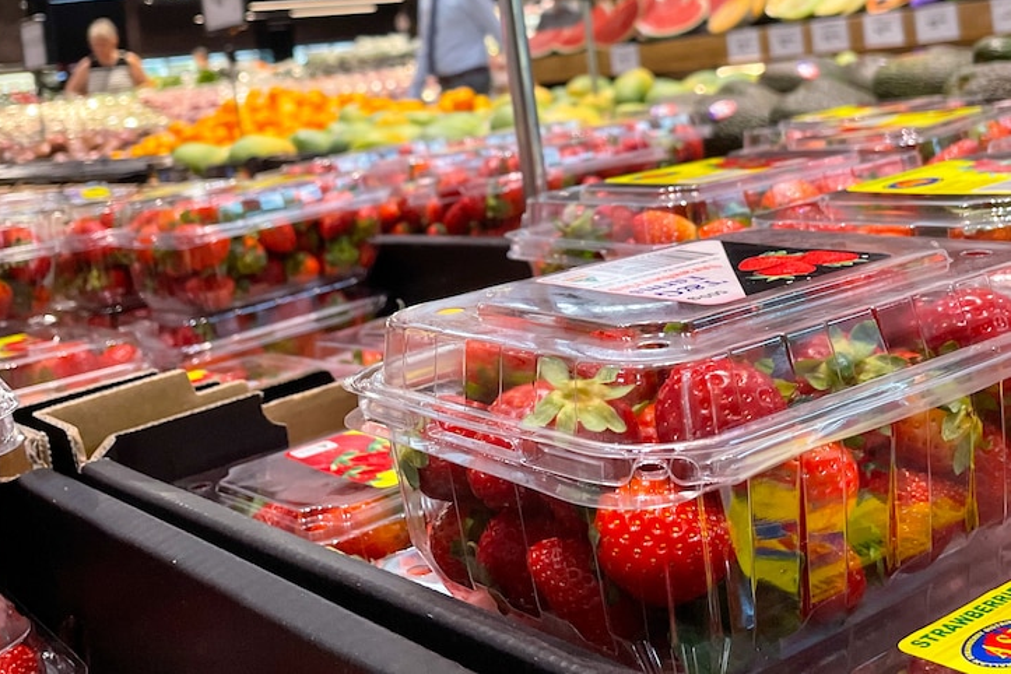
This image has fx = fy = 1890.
Q1. Give me the depth of the container lid near <319, 487>.
A1. 1.084 meters

Q2. Is the spot at pixel <223, 309> farther from the camera than the spot at pixel <555, 441>, or is it the other way around?
A2. the spot at pixel <223, 309>

Q3. Please estimate how far the container lid near <319, 487> lies from the spot at pixel <881, 383>.
A3. 0.356 meters

Q4. Camera-to-spot at pixel <69, 537> range?
A4. 1.064 meters

Q5. What is the depth value of the spot at pixel <881, 383>?
A5. 0.859 meters

Q6. how far away is the spot at pixel <69, 537> from the spot at pixel <223, 309>
A6. 0.565 meters

